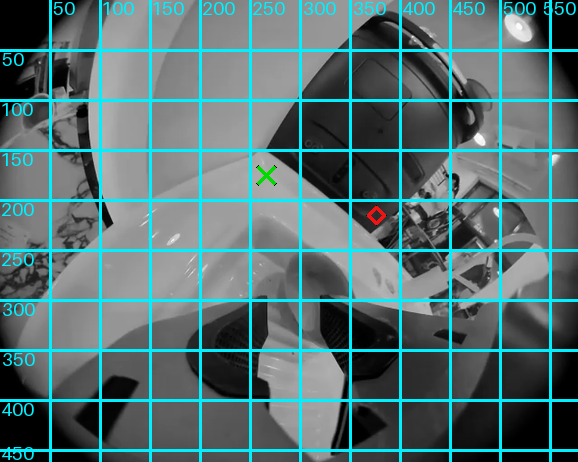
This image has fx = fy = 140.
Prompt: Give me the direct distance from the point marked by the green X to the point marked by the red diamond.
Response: In the real scene, the point marked by the green X and the point marked by the red diamond are separated by 15.7in, point to point.

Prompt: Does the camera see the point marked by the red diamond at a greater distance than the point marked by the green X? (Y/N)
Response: Y

